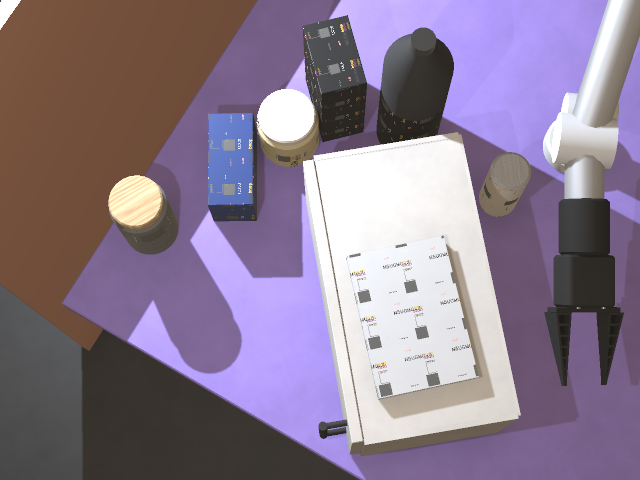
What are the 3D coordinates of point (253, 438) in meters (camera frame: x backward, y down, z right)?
(-2.412, 0.417, -0.140)

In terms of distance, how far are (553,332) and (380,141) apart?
430 millimetres

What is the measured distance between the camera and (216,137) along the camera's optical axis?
1564 mm

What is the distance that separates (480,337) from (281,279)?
1.101 feet

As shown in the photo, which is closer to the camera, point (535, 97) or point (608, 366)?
point (608, 366)

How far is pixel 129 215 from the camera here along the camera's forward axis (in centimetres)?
147.5

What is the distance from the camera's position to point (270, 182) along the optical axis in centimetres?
163.2

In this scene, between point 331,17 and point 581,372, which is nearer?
point 581,372

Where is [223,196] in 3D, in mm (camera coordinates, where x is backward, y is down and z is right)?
(-1543, -58, -130)

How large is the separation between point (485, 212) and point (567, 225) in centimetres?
28.6

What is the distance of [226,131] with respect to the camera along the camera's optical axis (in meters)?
1.57

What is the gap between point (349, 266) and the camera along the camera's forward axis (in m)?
1.39

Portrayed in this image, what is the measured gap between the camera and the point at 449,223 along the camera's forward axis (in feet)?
4.64

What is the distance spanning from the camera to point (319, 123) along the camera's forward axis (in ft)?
5.30

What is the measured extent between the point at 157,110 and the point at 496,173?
0.79m

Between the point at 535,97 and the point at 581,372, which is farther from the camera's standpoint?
the point at 535,97

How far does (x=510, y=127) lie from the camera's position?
1.65 meters
